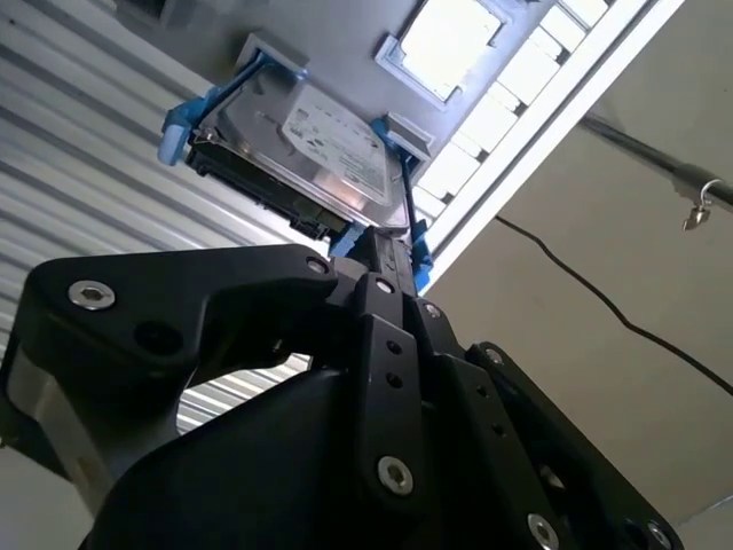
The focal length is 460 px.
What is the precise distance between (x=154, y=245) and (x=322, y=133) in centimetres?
20.3

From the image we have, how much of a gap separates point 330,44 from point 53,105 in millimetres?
194

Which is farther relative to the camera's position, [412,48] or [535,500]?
[412,48]

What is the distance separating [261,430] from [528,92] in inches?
11.98

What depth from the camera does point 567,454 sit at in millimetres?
94

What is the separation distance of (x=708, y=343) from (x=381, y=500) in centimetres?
193.0

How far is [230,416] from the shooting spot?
7.2 centimetres

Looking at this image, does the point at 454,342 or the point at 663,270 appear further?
the point at 663,270

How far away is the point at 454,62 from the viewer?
0.920 feet

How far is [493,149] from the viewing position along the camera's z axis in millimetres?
325

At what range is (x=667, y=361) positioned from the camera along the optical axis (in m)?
1.622

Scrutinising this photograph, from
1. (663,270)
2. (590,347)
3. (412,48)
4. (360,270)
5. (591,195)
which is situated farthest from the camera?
(590,347)

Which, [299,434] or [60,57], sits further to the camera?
[60,57]

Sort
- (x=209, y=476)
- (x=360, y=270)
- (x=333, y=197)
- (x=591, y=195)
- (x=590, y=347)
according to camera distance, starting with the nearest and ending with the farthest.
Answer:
(x=209, y=476) < (x=360, y=270) < (x=333, y=197) < (x=591, y=195) < (x=590, y=347)

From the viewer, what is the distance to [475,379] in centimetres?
9.8

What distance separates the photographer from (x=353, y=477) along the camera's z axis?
0.063m

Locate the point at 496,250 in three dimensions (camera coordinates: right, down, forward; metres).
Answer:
(0.379, -0.064, 1.306)

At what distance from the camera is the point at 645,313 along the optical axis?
147.8 cm

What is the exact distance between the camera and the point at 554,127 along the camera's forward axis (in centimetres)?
31.3

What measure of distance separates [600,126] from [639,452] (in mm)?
1793

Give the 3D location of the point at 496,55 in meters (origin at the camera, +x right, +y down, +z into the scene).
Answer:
(0.082, -0.135, 0.280)

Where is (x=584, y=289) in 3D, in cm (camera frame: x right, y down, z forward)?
(68.4, 5.1, 140.5)

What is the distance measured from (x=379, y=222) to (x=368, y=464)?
0.145 meters
